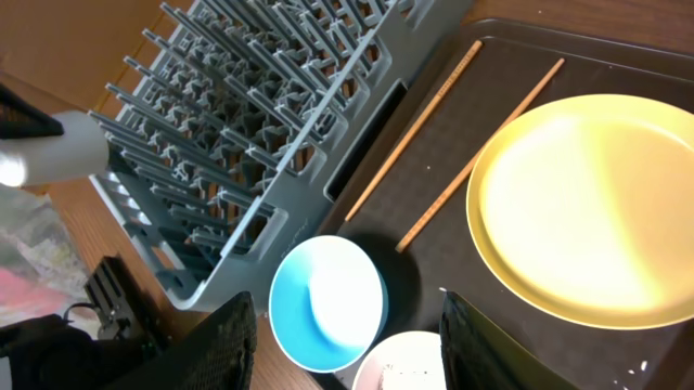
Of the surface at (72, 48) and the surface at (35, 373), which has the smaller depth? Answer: the surface at (35, 373)
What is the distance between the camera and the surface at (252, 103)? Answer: about 50.7 cm
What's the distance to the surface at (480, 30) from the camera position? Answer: about 37.7 cm
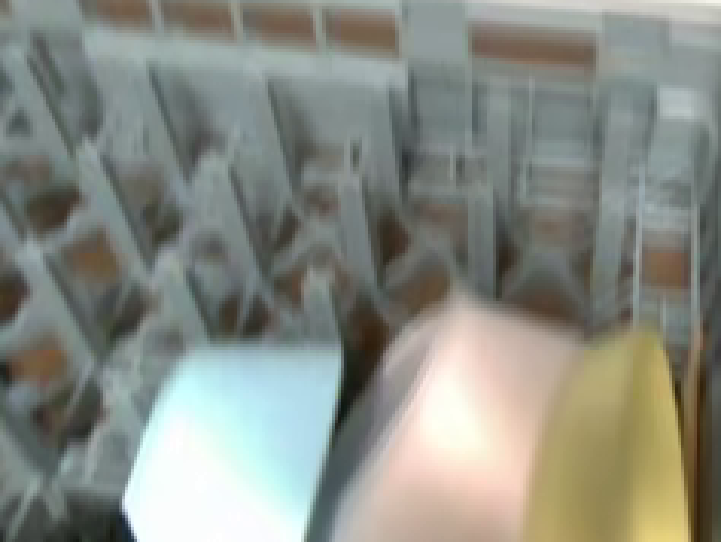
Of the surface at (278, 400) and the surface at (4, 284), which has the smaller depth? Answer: the surface at (278, 400)
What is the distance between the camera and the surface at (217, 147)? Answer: about 53.8 cm
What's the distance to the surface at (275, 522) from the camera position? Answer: about 29.2 cm
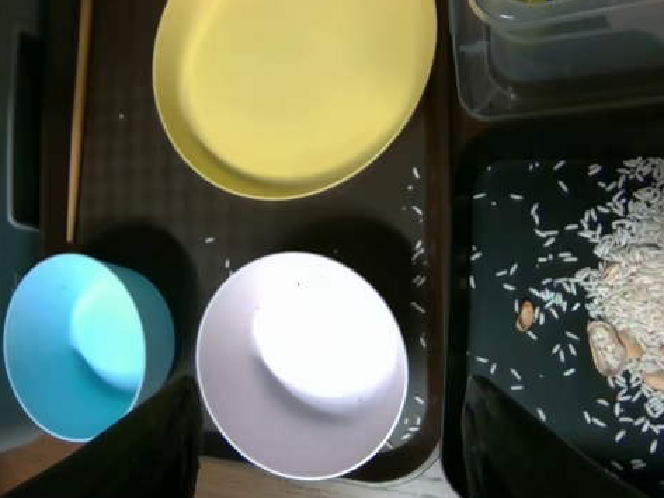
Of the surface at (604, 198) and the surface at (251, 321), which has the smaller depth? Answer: the surface at (604, 198)
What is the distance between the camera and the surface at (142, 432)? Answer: about 7.7 cm
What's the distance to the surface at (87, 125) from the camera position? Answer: about 34.3 cm
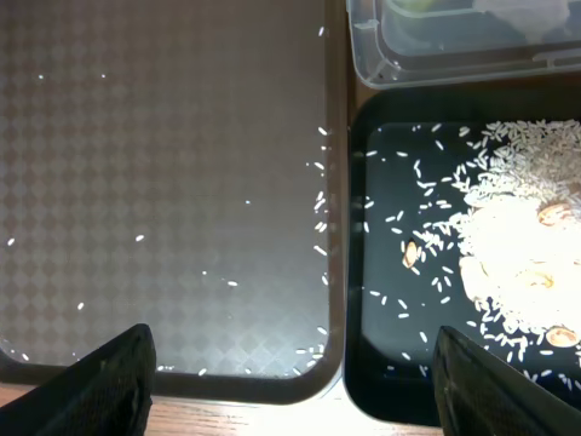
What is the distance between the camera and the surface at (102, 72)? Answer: about 29.2 cm
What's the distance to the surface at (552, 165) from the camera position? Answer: about 23.6 cm
